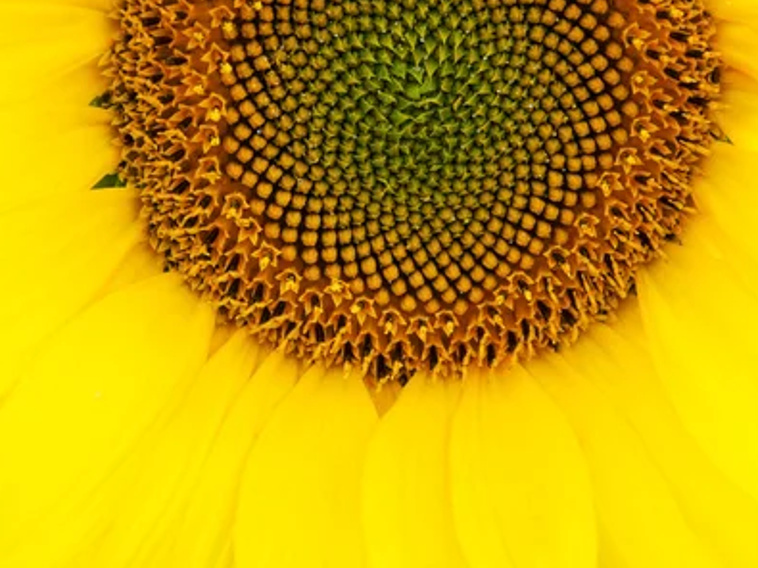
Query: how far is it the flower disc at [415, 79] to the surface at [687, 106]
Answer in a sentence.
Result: It comes to 4.8 centimetres.
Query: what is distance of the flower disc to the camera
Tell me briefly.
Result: 41.4 centimetres from the camera.
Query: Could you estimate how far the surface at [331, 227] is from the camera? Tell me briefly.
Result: Close to 42.4 centimetres.
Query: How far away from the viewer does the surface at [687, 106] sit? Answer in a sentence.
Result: That's 42.1 centimetres.
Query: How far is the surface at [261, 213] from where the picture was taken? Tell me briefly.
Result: 41.9 centimetres.
